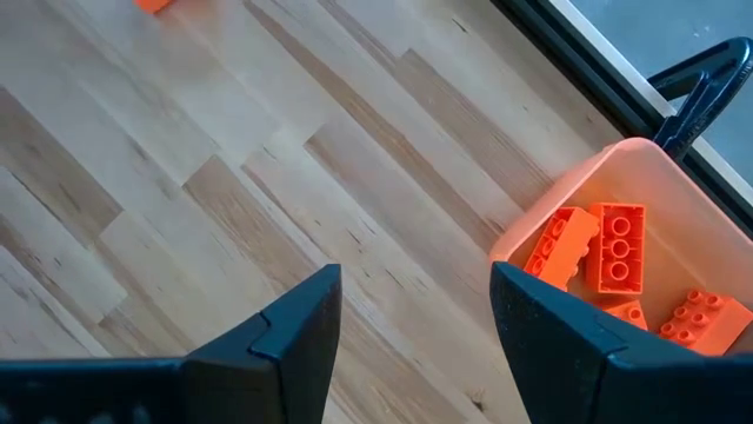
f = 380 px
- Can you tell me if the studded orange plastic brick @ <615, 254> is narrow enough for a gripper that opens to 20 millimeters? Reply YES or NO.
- NO
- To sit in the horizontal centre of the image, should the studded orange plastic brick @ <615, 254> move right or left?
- left
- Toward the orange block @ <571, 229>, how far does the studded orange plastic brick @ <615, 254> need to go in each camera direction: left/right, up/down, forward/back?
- left by 38 millimeters, up by 19 millimeters and back by 11 millimeters
